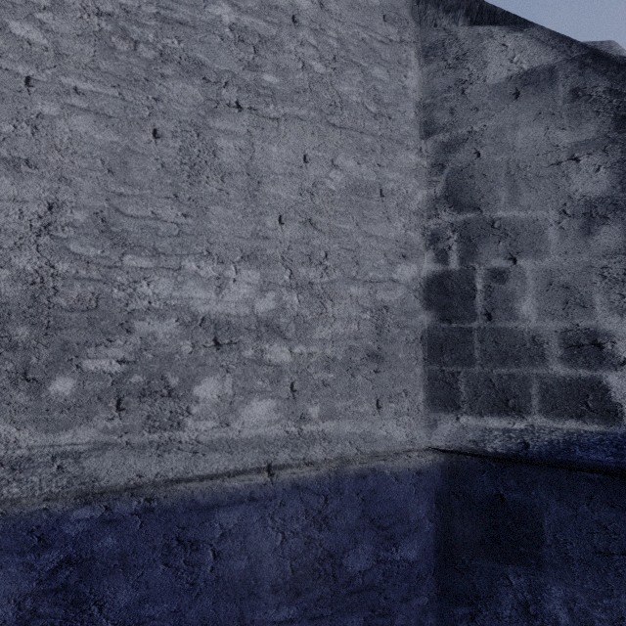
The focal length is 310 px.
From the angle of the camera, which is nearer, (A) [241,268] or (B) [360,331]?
(A) [241,268]

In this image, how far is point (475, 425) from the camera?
221 cm

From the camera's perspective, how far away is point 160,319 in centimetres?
182

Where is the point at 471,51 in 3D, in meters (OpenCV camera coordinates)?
(1.33, -2.19, 2.62)

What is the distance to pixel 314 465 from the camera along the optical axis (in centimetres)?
189

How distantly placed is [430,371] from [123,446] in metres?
2.09

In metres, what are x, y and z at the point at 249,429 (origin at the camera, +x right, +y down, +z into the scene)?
(-0.39, 0.72, 1.92)

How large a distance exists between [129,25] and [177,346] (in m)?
2.03

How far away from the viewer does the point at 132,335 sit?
176 centimetres

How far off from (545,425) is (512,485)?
448mm

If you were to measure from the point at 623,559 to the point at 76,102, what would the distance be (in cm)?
408

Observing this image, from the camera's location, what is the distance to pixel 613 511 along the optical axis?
1825mm

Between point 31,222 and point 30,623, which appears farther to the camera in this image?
point 31,222

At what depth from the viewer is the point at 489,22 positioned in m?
2.57

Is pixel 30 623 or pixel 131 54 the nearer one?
pixel 30 623

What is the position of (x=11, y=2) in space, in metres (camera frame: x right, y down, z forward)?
(-1.68, -1.73, 1.75)

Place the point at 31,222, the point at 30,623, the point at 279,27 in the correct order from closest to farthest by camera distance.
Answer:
the point at 30,623 < the point at 31,222 < the point at 279,27

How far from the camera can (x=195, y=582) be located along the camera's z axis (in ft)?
5.19

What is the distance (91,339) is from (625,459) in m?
3.09

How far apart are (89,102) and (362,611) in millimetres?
3443

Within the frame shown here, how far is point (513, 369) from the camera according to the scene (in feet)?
7.27

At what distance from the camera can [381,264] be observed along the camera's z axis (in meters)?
2.41

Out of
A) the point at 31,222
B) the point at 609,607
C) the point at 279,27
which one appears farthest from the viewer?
the point at 279,27
